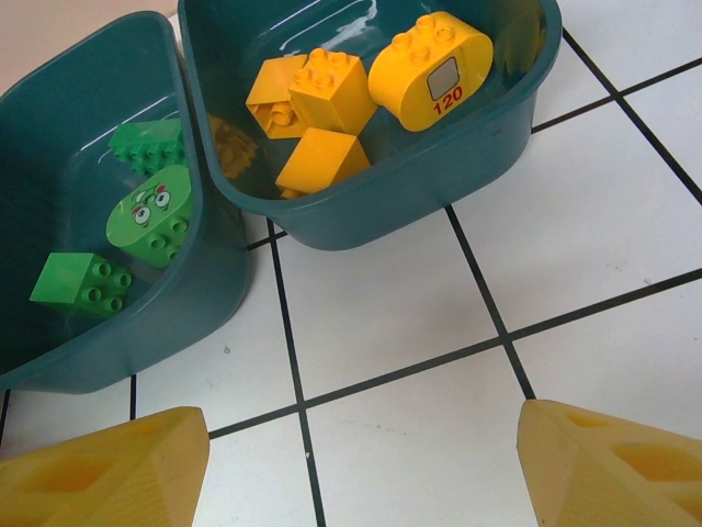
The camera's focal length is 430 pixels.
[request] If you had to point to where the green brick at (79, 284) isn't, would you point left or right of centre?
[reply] right
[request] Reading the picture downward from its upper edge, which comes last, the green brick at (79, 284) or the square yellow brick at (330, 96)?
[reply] the green brick
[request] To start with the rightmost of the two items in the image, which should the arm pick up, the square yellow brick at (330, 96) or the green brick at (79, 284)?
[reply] the square yellow brick
